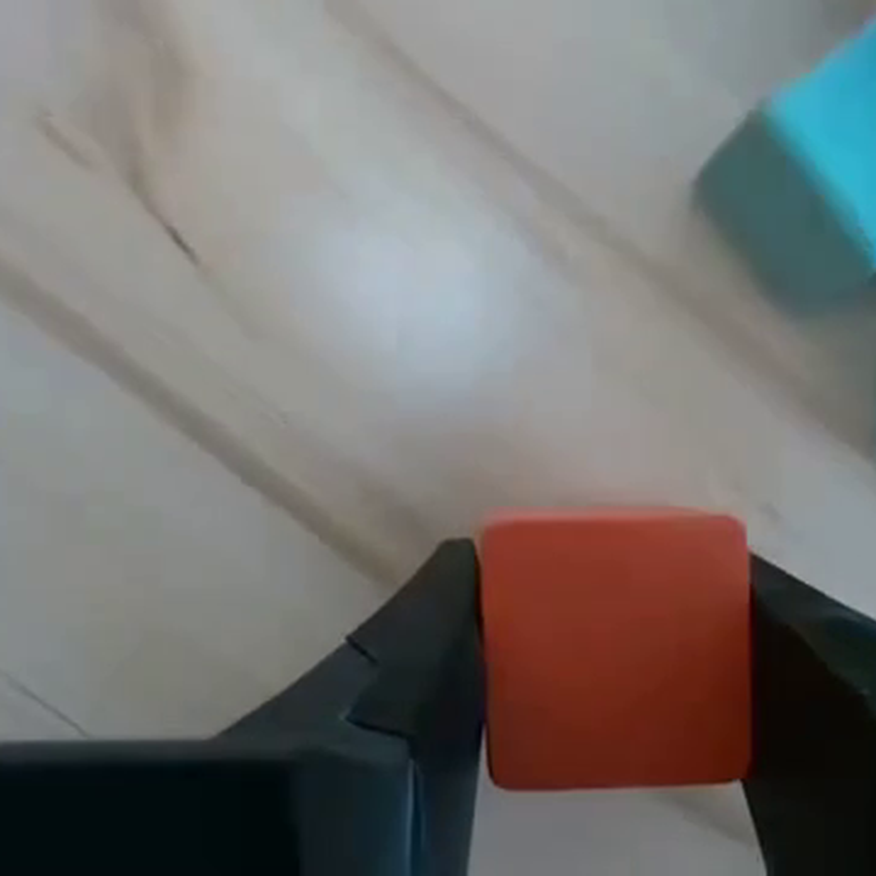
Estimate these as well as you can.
Is the orange cube @ (614,582) too wide relative to a 68 millimeters gripper opening? Reply YES or NO. NO.
Is it left or right that the orange cube @ (614,582) needs to move in order to be horizontally centred in the image? left
